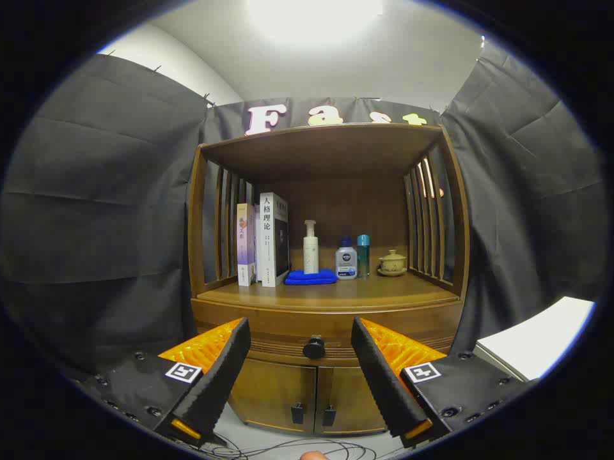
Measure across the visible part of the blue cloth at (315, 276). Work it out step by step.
Actual size ≈ 12.8 cm
Edge pixels: (286, 277), (335, 276)
Apparent size = √((335 - 286)² + (277 - 276)²) = 49 px
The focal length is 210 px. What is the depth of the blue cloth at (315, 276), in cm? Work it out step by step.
Depth = focal length × actual size / apparent size = 210 × 12.8 / 49 = 54.9 cm
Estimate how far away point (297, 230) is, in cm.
71.6
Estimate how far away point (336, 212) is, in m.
0.698
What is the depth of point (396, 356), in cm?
8.6
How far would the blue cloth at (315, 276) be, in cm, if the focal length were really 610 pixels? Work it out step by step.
Depth = focal length × actual size / apparent size = 610 × 12.8 / 49 = 159.3 cm
